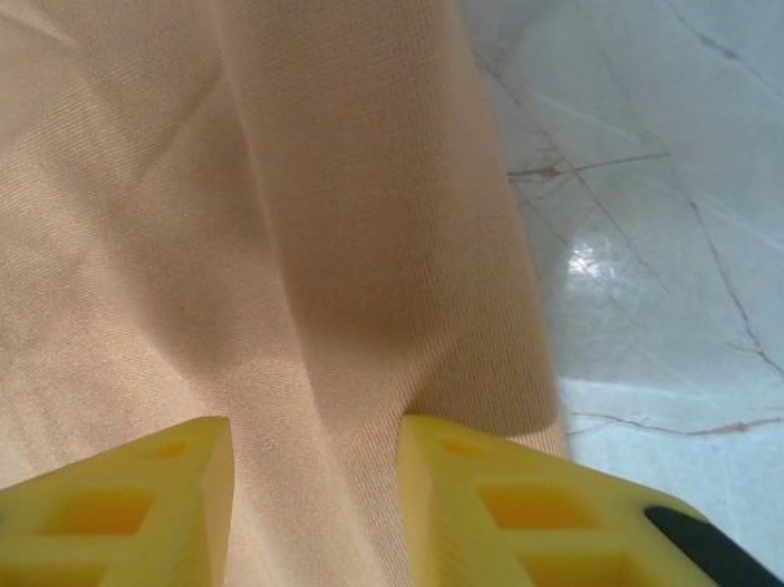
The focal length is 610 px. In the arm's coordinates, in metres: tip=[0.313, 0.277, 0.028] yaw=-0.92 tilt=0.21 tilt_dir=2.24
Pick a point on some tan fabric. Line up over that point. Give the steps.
Tan fabric: pixel (158, 158)
Going straight down, the gripper lands at: (320, 418)
Offset right in the picture ≈ -0.026 m
Offset up in the picture ≈ 0.041 m
Picture right, in the arm's axes = (cos(yaw), sin(yaw)) = (cos(-0.92), sin(-0.92)) = (0.606, -0.796)
Picture up, in the arm's axes = (-sin(yaw), cos(yaw)) = (0.796, 0.606)
Move = offset right × picture right + offset up × picture up = -0.026 × (0.606, -0.796) + 0.041 × (0.796, 0.606) = (0.017, 0.046) m
Goal = tip + move = (0.313, 0.277) + (0.017, 0.046) = (0.330, 0.323) m
Length of the move = √(0.017² + 0.046²) = 0.049 m
Lined up already (within 0.02 m)? 0.049 ≥ 0.02, so no
